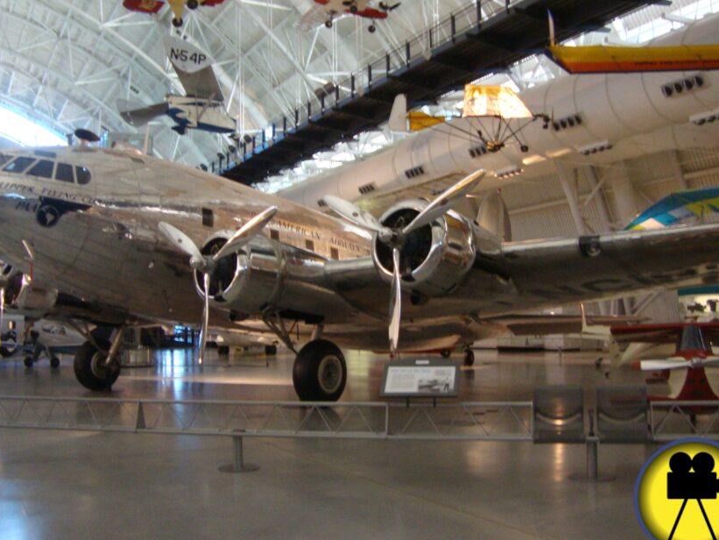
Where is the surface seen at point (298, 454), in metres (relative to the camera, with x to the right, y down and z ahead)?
(-0.70, 2.08, 7.27)

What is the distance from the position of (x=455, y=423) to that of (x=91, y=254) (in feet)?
19.5

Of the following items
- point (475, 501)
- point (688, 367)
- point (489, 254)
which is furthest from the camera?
point (489, 254)

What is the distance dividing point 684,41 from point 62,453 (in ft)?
60.5

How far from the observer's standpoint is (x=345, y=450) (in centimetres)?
749

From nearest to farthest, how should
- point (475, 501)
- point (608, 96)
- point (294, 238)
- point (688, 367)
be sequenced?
point (475, 501) → point (688, 367) → point (294, 238) → point (608, 96)

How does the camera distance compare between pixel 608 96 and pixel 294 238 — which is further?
pixel 608 96

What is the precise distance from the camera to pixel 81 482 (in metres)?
5.85

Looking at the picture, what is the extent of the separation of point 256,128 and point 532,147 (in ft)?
59.8

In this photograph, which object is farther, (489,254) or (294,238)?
(294,238)

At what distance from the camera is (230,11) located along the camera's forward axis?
35372 mm

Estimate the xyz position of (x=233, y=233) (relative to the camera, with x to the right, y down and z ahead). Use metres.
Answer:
(-1.88, -0.54, 9.46)

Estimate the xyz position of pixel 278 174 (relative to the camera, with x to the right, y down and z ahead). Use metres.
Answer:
(-4.83, -5.73, 37.98)

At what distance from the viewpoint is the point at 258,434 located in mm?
5916

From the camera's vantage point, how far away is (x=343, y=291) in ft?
34.0

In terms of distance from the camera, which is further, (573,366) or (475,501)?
(573,366)

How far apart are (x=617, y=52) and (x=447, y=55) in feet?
26.3

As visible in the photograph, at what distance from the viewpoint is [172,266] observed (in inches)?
398

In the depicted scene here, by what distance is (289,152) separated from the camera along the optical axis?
34445mm

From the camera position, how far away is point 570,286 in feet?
33.7

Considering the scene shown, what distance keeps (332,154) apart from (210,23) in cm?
1038

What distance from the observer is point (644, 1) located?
60.5ft

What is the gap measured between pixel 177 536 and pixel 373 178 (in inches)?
1050
